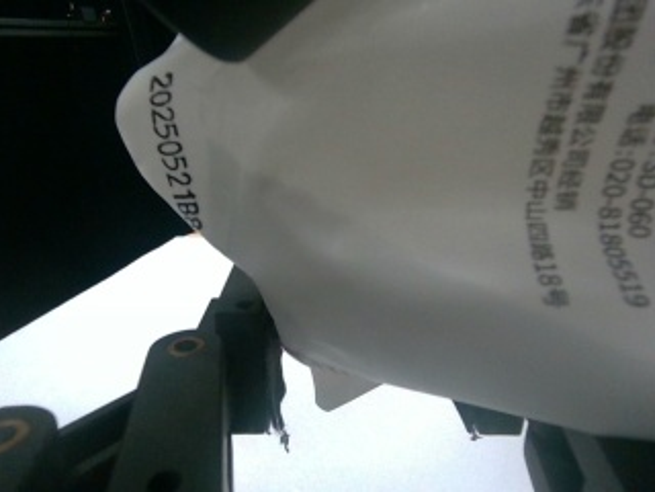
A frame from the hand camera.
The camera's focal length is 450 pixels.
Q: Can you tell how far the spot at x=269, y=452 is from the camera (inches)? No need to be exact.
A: About 9 in.
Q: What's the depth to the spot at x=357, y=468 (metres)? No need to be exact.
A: About 0.21 m.
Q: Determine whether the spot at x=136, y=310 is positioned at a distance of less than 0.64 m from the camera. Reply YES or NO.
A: YES.
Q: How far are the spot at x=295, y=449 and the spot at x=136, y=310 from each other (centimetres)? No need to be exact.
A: About 24 cm.
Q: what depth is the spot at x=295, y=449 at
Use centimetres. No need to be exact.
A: About 23 cm.
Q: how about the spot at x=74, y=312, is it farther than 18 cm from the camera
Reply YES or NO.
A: YES.
